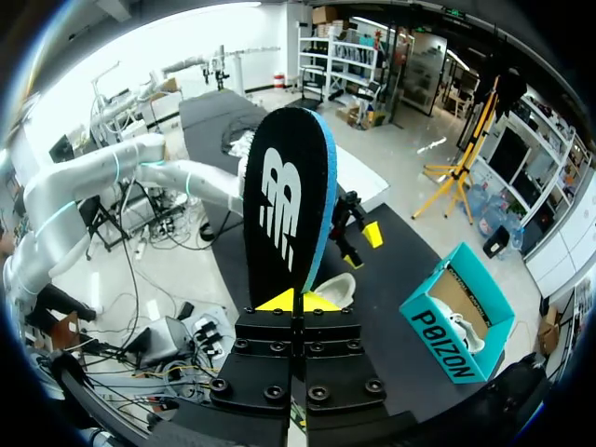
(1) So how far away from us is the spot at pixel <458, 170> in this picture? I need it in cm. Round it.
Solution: 149 centimeters
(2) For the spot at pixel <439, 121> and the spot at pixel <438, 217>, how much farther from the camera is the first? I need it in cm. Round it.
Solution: 205 centimeters
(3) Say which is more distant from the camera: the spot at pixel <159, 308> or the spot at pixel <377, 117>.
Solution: the spot at pixel <377, 117>
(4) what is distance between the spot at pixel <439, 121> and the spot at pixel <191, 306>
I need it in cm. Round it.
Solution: 617 centimeters
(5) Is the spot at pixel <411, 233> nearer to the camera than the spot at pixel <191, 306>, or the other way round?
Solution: the spot at pixel <411, 233>
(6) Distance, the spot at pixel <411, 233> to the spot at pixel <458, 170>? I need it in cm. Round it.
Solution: 152 centimeters
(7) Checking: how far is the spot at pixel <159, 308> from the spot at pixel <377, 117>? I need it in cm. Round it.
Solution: 401 centimeters
